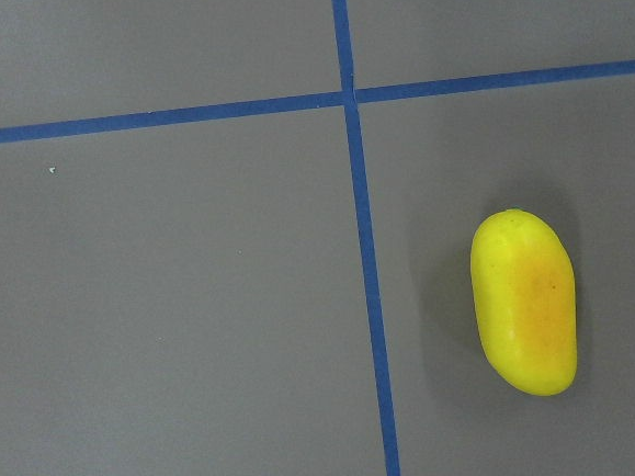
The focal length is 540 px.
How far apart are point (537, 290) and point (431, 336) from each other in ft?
0.278

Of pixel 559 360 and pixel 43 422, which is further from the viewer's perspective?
pixel 43 422

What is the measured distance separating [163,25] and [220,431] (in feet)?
0.942

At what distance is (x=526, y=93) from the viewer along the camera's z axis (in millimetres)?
363

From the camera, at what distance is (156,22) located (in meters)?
0.382

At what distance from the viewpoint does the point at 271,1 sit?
376mm

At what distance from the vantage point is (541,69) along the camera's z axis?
361mm

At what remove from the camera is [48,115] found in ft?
1.275

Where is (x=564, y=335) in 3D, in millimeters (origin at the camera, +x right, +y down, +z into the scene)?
(152, 60, 321)

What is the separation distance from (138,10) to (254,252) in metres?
0.188

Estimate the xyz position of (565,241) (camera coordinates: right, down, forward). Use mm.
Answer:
(173, 3, 362)

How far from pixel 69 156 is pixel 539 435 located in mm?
384

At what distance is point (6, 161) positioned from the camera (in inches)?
15.43

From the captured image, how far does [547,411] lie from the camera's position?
0.367 metres

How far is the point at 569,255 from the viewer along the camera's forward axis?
362 millimetres

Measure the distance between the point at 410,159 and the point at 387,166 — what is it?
17 millimetres

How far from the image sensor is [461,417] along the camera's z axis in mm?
370

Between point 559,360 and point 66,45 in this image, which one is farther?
point 66,45

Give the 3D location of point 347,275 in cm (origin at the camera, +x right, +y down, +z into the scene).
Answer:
(2.1, 2.6, 37.5)

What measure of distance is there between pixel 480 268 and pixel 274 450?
0.193 metres
